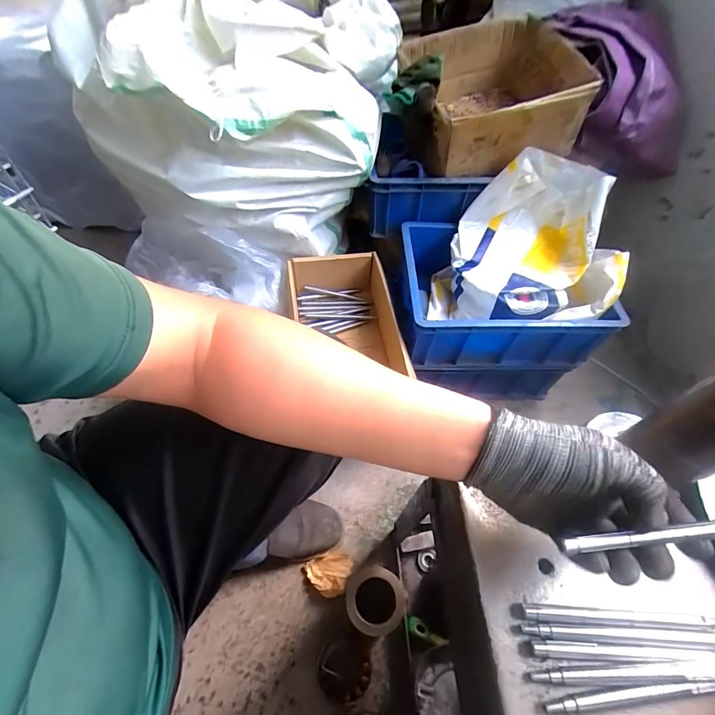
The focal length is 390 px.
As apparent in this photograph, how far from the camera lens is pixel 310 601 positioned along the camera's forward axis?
27.18 inches

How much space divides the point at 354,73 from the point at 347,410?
77.4 cm

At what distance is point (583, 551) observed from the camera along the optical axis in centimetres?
27.3

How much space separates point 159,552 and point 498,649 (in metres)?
0.314

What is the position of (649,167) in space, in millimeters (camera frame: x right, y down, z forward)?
(696, -454, 936)

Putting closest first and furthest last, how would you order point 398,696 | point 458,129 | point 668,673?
1. point 668,673
2. point 398,696
3. point 458,129

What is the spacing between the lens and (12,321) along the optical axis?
0.208m

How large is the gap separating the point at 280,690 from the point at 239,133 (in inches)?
35.50

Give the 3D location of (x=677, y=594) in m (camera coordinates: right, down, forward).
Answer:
(0.270, 0.200, 0.332)

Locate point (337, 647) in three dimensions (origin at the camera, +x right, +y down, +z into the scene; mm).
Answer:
(-33, 469, 635)

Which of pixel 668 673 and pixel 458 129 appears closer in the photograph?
pixel 668 673

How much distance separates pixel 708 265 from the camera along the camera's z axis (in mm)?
886

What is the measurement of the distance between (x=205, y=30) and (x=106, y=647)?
80.4 cm

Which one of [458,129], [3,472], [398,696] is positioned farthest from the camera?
[458,129]

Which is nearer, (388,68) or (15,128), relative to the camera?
(388,68)

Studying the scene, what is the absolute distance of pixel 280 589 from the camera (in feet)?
2.301

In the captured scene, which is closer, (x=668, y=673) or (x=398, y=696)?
(x=668, y=673)

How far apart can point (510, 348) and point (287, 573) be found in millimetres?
597

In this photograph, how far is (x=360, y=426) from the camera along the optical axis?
31.0 cm

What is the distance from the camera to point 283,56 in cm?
67.1

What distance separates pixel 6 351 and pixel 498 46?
1012mm

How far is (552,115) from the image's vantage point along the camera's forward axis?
69.0 centimetres

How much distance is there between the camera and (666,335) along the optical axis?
984 millimetres
